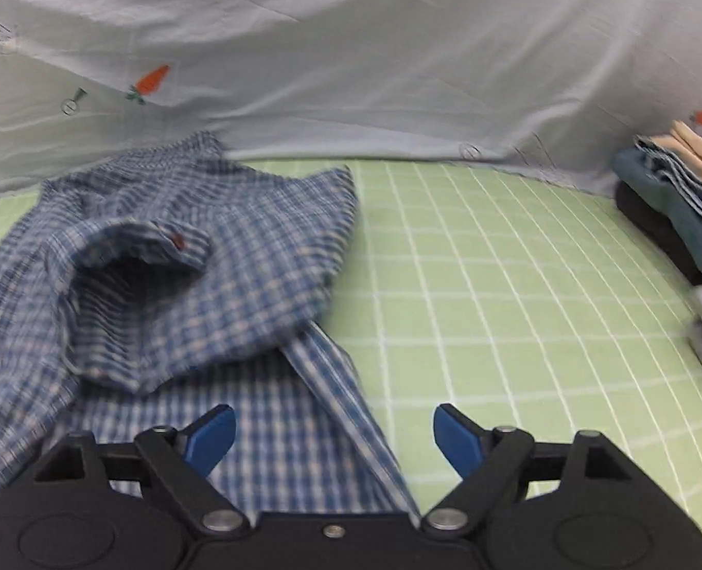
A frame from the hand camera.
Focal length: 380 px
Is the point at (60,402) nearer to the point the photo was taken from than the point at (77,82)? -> Yes
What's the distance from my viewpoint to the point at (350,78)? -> I'd say 45.6 cm.
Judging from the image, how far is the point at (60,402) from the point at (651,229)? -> roughly 61.4 cm
